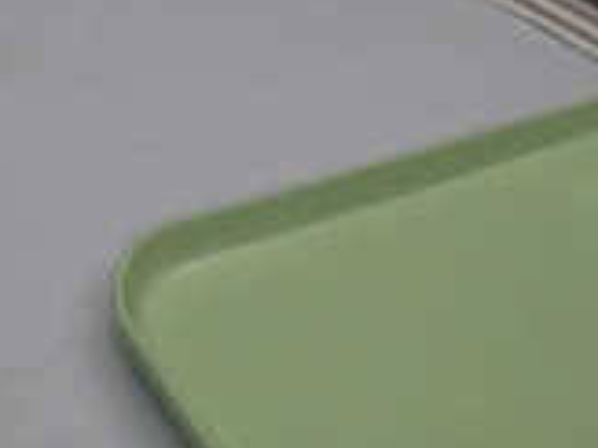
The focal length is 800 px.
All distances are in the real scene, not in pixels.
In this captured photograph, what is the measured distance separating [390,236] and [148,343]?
0.318 ft

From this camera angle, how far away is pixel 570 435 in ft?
0.690

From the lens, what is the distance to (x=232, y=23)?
0.373 m

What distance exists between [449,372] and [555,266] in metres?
0.067

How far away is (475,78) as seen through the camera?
368mm

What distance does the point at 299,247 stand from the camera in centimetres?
24.9

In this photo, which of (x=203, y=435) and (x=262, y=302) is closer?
(x=203, y=435)

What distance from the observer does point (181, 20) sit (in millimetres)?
367

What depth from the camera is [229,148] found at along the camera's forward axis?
0.955 feet

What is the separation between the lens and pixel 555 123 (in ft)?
1.062

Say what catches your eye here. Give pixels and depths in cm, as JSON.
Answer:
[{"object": "green tray", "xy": [482, 361], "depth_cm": 22.6}]

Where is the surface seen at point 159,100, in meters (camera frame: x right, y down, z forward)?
(-0.055, -0.048, 0.309)

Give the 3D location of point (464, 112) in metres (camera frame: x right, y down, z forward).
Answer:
(0.068, -0.047, 0.342)

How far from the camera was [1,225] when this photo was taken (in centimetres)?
23.8

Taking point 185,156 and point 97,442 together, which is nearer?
point 97,442

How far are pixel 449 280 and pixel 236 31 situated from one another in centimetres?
17.5

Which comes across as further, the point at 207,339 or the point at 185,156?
the point at 185,156

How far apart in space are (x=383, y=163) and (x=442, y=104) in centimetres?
8.1
